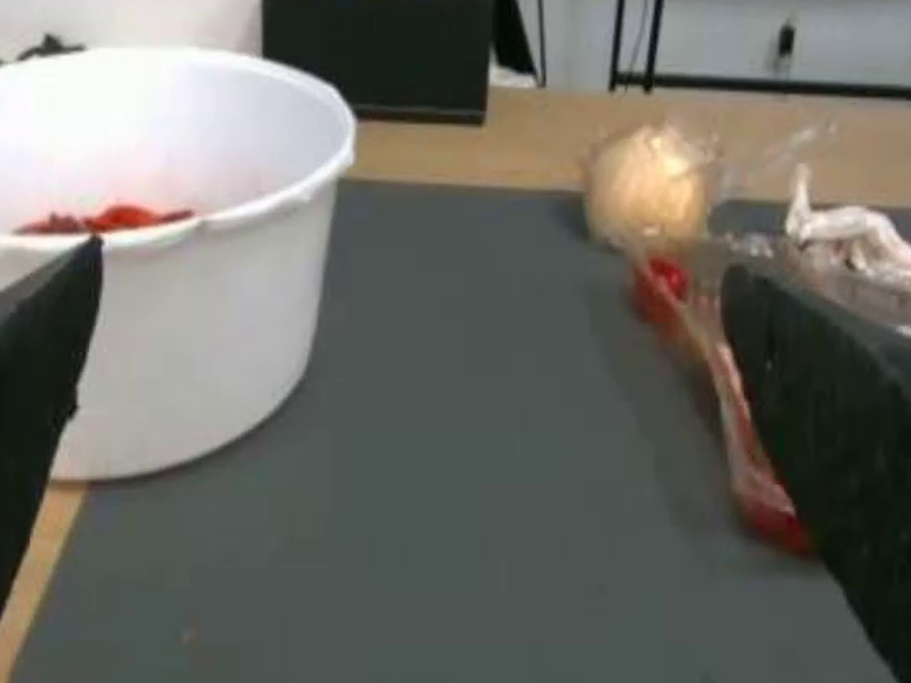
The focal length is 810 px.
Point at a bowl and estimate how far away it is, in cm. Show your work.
Position in the image: (240, 139)
Edges: (64, 57), (196, 456)
Apparent size = √((196 − 64)² + (456 − 57)²) = 420 px
Actual size ≈ 22.2 cm
Depth = focal length × actual size ÷ apparent size = 810 × 22.2 ÷ 420 = 42.8 cm
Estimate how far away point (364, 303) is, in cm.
46.0
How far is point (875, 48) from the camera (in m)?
2.96
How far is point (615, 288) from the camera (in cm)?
48.2
